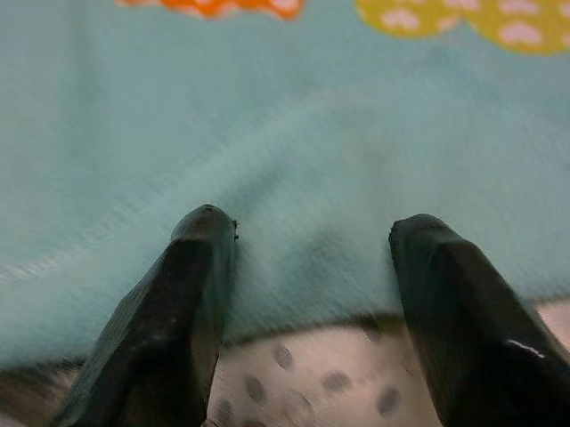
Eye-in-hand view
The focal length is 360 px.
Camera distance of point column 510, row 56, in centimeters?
17.2 centimeters

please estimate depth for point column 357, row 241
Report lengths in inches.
4.0 inches

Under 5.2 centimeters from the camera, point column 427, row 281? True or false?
False

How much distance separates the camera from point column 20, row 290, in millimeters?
97 millimeters

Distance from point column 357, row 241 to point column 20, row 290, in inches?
3.6 inches

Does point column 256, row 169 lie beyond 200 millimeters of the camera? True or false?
False

